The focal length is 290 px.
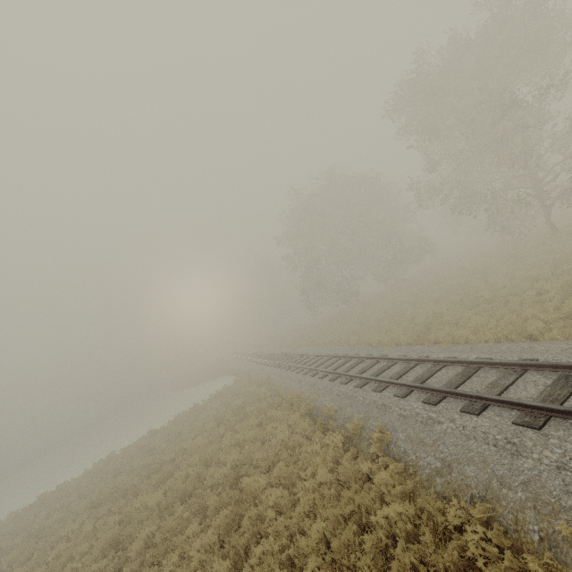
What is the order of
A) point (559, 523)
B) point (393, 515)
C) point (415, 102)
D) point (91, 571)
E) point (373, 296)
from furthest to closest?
1. point (373, 296)
2. point (415, 102)
3. point (91, 571)
4. point (393, 515)
5. point (559, 523)

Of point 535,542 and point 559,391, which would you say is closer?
point 535,542

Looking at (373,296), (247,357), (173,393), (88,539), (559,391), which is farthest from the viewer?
(173,393)

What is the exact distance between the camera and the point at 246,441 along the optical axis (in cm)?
1252

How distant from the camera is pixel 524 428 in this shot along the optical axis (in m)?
5.42

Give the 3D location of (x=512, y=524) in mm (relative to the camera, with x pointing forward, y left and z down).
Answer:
(4328, -3429, 3605)

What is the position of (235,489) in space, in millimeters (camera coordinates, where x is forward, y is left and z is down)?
(9133, 1613, 6493)

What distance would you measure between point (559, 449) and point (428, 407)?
118 inches

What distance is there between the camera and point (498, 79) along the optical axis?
17.8 metres

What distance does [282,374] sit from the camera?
65.1 feet

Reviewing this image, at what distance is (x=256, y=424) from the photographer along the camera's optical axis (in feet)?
46.4

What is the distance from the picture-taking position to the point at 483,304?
1453 centimetres

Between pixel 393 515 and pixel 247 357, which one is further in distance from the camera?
pixel 247 357

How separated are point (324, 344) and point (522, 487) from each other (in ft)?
60.8

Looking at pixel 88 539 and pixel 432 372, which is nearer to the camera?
pixel 432 372

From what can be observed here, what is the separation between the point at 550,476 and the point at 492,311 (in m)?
10.1

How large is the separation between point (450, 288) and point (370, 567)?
20651mm

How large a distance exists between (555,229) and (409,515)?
24987mm

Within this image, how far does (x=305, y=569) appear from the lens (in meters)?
5.21
